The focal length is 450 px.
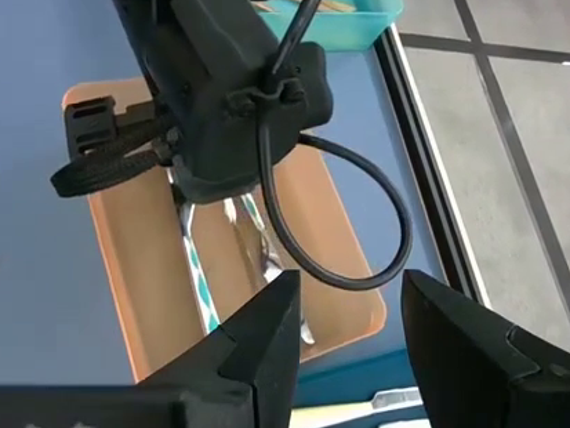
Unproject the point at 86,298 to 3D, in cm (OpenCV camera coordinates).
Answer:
(-15.3, 6.6, 35.9)

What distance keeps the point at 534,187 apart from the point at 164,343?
1655 millimetres

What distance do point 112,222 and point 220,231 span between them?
0.292 ft

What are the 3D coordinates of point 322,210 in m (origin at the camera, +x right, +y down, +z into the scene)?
(0.034, -0.003, 0.395)

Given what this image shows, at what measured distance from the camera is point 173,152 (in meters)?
0.21

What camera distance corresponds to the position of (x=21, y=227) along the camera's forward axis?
14.54 inches

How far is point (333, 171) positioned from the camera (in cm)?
46.1

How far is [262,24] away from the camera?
184mm

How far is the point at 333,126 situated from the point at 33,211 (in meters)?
0.29

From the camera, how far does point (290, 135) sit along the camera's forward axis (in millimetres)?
211

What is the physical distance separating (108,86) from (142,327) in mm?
192

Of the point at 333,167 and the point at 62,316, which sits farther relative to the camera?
the point at 333,167

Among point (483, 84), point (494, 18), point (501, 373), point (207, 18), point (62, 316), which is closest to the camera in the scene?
point (501, 373)

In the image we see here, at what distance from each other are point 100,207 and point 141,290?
0.08 m

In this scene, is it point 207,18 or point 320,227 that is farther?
point 320,227

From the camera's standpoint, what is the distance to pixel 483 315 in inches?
3.06

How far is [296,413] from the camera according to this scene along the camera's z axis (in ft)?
1.08

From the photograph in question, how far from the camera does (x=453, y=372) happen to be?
0.08m

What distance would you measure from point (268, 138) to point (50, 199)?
0.859 feet

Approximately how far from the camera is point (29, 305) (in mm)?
348

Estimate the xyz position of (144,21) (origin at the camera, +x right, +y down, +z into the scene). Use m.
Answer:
(-0.062, -0.086, 0.206)

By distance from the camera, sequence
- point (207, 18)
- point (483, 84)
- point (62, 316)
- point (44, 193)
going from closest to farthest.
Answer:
point (207, 18), point (62, 316), point (44, 193), point (483, 84)
